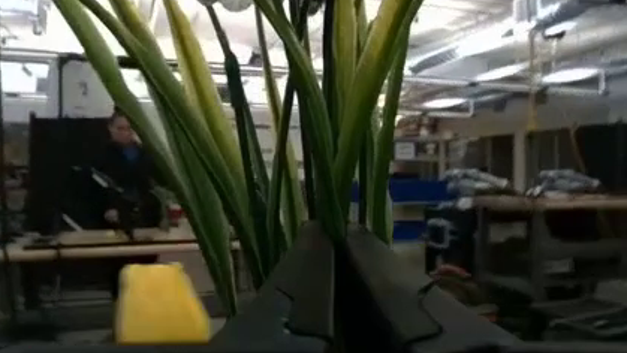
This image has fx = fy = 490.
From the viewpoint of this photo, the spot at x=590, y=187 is 13.7 feet away.
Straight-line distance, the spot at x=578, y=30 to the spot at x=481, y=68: 3.2 feet.
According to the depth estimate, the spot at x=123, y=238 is 7.7 feet from the camera.
